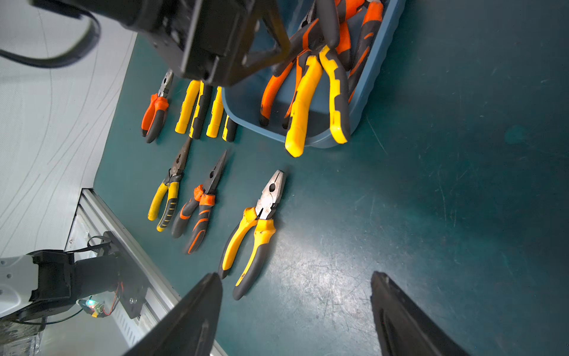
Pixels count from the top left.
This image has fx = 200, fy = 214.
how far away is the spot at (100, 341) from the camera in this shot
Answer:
0.421m
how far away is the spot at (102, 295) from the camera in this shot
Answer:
0.405m
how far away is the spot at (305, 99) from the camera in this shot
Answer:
0.192m
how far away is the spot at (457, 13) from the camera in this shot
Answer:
0.191m
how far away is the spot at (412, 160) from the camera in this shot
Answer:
0.193m
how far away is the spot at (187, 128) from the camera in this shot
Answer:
0.367m
